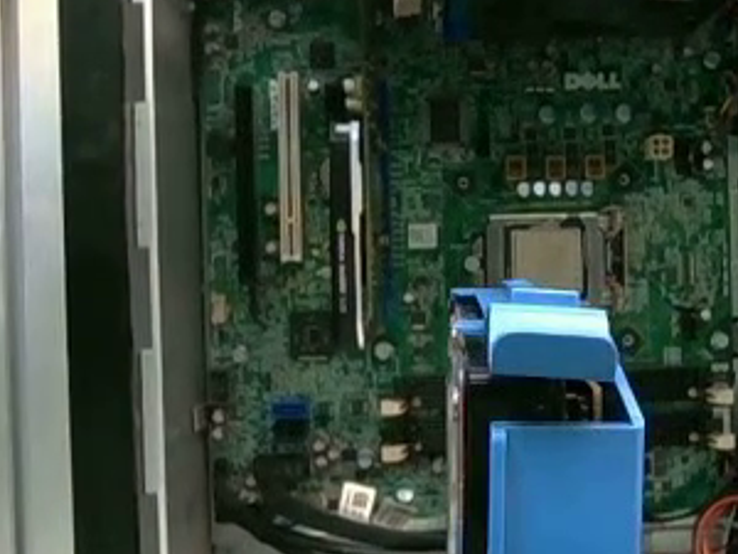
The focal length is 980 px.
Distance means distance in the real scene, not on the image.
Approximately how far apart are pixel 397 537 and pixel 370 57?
0.192 meters

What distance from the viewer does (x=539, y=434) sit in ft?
0.388

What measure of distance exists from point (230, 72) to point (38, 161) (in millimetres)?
102

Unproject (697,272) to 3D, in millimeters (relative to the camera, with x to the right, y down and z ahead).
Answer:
(153, -2, 442)

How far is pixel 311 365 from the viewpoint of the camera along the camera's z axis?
45.5 centimetres

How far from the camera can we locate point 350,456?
17.73 inches

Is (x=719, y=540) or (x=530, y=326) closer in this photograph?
(x=530, y=326)

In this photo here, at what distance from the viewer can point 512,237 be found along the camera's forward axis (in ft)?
1.448

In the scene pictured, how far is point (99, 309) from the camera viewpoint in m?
0.303

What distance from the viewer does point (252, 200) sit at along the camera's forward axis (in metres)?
0.451

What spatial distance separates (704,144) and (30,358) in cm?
33.1

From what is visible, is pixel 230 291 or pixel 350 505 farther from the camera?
pixel 230 291

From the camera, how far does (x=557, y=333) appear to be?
0.119 m

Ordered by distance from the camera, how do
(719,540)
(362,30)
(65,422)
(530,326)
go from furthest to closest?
(65,422) → (719,540) → (362,30) → (530,326)

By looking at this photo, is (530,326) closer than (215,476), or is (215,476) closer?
(530,326)

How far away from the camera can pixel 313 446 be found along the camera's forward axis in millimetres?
451

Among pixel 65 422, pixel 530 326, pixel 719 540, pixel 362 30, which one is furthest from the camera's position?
pixel 65 422

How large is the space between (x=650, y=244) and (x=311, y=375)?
0.552 feet

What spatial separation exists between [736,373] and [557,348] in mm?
365

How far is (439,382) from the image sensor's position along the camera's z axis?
448 mm

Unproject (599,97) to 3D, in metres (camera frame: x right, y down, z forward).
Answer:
(0.107, -0.084, 0.443)

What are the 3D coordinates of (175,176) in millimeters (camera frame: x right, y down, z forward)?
(-81, -43, 423)

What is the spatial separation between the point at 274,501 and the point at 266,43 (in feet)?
0.673
